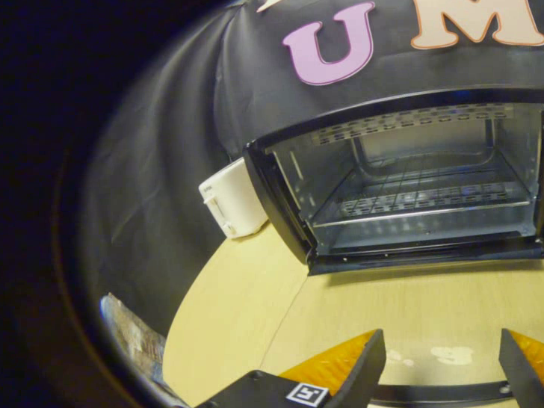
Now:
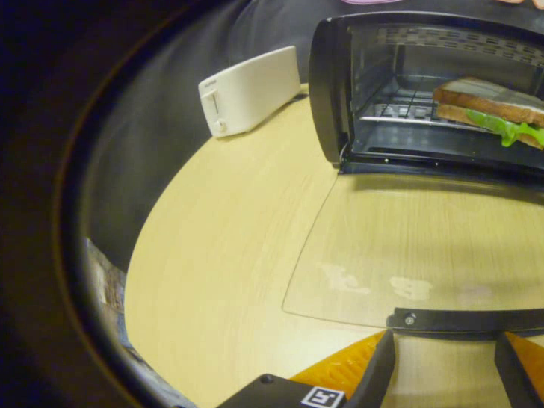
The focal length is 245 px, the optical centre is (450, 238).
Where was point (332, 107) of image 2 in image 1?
[285, 221]
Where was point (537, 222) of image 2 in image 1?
[500, 290]
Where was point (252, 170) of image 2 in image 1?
[258, 269]
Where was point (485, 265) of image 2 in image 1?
[435, 346]
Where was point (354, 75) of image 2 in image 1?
[294, 189]
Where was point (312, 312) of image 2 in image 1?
hidden
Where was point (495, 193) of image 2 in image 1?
[456, 268]
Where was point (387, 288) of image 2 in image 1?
hidden
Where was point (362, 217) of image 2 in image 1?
[335, 309]
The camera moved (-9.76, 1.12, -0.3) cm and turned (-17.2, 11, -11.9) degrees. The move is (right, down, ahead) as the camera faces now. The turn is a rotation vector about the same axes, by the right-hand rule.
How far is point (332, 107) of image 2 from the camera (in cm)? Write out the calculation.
Same point in image 1: (285, 221)
Lens distortion: too large to triangulate
Depth by eye: about 16.4 cm
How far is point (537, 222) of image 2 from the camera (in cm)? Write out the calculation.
Same point in image 1: (500, 290)
Lens distortion: too large to triangulate
Depth by eye: about 25.7 cm
